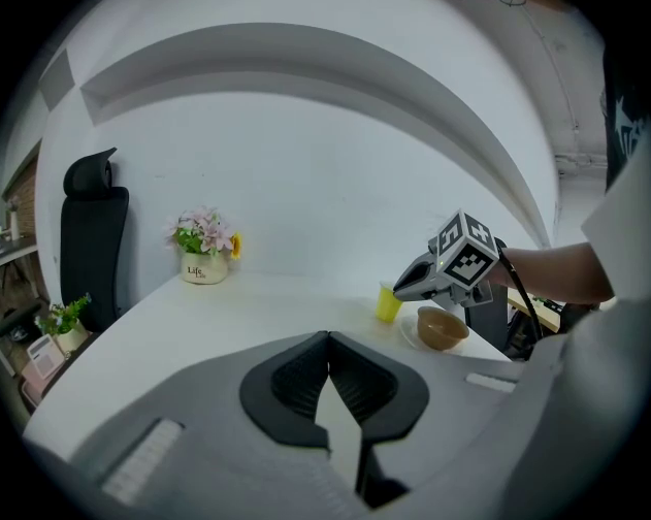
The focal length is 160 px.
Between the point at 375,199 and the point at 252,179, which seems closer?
the point at 252,179

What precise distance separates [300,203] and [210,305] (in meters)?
0.357

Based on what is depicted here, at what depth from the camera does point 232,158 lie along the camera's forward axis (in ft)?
1.198

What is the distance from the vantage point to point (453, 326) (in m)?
0.266

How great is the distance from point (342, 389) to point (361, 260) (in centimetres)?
48.1

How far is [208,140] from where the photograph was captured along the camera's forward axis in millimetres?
328

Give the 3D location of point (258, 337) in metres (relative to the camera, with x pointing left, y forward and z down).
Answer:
(0.114, 0.237, 0.133)

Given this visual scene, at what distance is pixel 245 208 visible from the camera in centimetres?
41.9

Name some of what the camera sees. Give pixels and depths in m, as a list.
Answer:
- yellow cup (388, 303): 0.326 m
- brown bowl (443, 328): 0.276 m
- white saucer (410, 331): 0.299 m
- white flower pot (205, 266): 0.332 m

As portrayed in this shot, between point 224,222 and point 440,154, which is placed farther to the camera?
point 440,154

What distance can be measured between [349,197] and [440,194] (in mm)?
420

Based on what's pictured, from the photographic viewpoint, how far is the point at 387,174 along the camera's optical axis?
0.472 metres

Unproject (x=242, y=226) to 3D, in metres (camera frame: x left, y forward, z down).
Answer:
(0.250, 0.433, -0.101)

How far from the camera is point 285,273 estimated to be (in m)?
0.505

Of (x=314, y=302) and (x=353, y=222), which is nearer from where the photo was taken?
(x=314, y=302)

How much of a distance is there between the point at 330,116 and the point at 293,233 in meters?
0.396

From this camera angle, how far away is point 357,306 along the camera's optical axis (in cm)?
38.8

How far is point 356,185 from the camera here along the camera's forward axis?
0.463 metres
